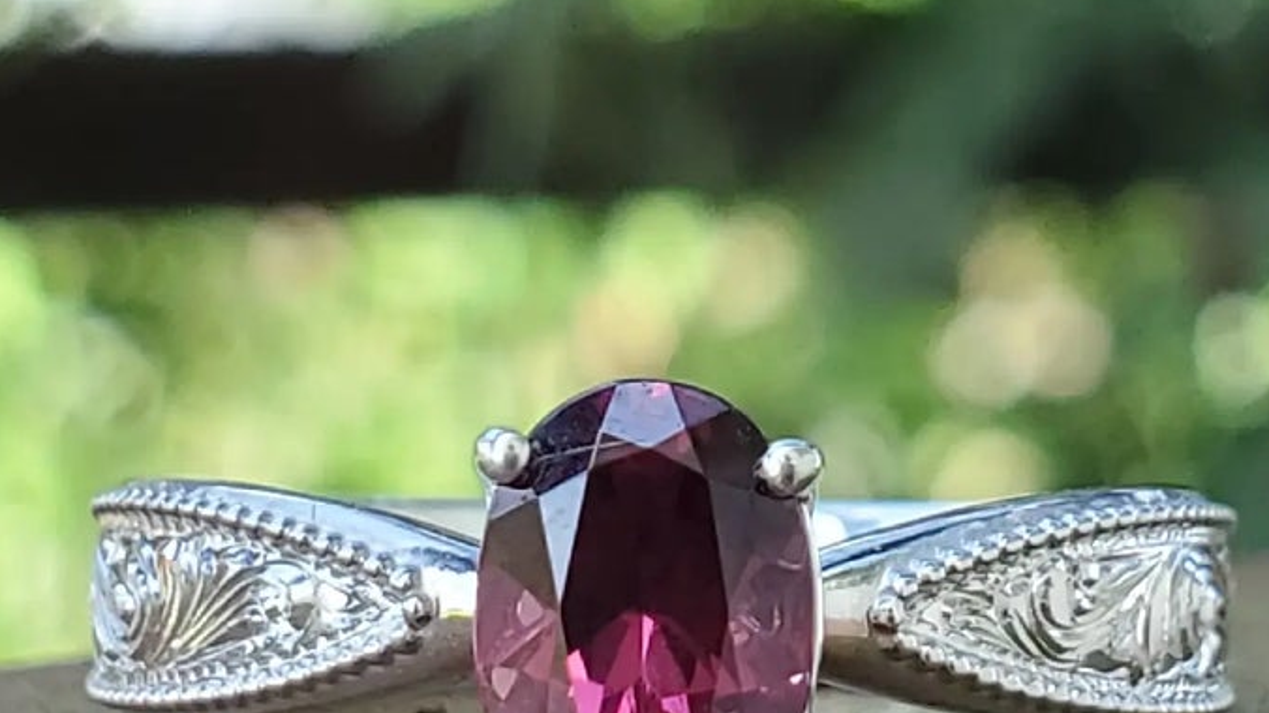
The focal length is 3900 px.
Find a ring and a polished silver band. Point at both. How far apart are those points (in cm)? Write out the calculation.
Ring: pixel (665, 612), depth ≈ 6.7 cm
Polished silver band: pixel (881, 605), depth ≈ 6.9 cm
Offset across the image ≈ 0.4 cm
Depth offset = 6.9 - 6.7 = 0.2 cm
Total distance = √(offset across the image² + depth offset²) = √(0.4² + 0.2²) = 0.4 cm
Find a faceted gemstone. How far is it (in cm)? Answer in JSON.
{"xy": [646, 620], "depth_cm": 6.7}
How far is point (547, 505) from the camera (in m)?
0.07
